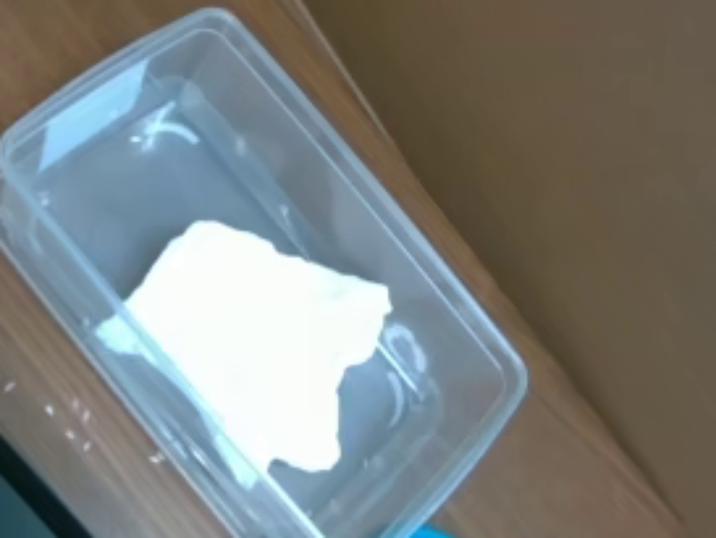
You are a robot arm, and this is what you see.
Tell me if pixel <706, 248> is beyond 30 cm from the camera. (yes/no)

yes

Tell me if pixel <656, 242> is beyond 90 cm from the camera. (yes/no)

no

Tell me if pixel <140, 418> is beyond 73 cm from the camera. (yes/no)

no

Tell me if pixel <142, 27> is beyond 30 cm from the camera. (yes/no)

yes

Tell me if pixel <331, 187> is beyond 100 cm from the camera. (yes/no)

no

